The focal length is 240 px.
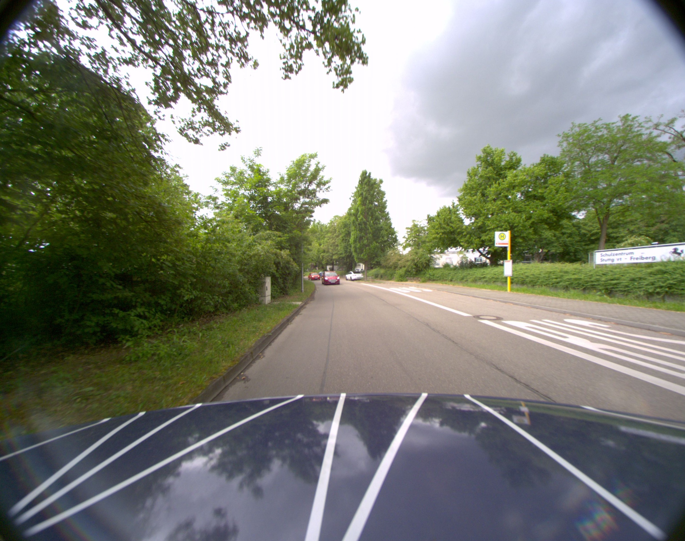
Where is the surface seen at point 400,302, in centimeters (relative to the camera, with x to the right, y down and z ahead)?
(293, 151, 1241)

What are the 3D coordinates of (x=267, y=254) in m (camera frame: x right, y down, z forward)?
(-2.38, -0.57, 7.45)

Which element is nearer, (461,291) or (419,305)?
(419,305)

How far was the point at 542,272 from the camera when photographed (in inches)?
519

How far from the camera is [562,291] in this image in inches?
444

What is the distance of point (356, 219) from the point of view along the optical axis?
31184 mm

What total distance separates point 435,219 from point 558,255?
61.8m

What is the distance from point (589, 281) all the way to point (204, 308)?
47.9 ft

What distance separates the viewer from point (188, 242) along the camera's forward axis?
211 inches

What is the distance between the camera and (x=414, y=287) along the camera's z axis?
68.7 ft

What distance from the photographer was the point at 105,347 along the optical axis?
14.3 feet

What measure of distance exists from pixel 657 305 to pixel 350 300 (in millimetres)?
11725

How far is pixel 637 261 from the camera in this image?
9007 millimetres

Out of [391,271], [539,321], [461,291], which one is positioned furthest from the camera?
[391,271]

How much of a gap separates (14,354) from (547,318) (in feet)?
40.1

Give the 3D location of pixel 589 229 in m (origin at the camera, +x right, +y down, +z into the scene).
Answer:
(59.51, -10.59, 58.16)

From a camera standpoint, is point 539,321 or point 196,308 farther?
point 539,321

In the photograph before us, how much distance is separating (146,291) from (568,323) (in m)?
11.4

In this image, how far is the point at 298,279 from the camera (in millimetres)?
17295

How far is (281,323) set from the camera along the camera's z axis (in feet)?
23.1

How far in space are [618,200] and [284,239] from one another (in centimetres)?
2226

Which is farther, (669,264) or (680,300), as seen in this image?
(669,264)

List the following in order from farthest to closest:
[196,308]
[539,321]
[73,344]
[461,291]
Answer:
[461,291] → [539,321] → [196,308] → [73,344]
